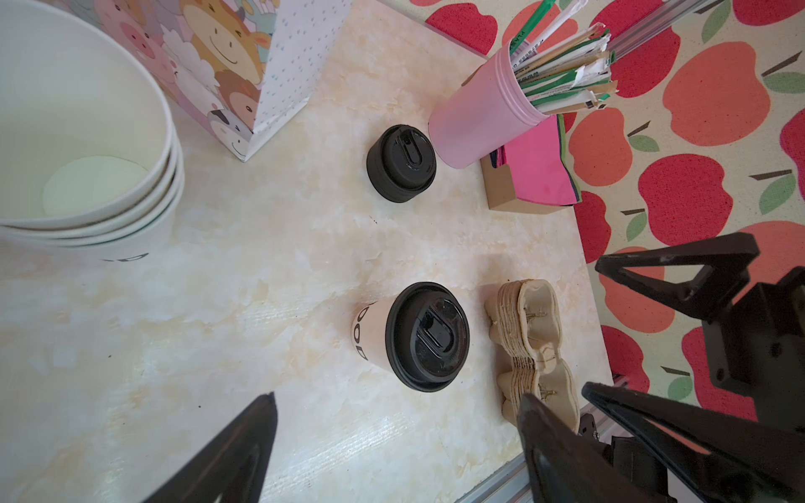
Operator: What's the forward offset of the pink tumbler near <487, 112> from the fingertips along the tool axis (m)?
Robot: approximately 0.356m
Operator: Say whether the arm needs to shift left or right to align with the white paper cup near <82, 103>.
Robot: left
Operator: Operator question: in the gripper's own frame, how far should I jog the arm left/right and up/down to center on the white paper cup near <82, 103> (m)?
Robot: left by 0.173m, up by 0.084m
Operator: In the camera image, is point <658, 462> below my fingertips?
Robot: yes
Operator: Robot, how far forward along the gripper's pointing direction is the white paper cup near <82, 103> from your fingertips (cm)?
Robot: approximately 10.9cm
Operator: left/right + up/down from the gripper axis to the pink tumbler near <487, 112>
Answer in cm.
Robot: right by 12.4cm, up by 6.7cm
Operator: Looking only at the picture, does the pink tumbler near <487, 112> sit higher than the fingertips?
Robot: yes
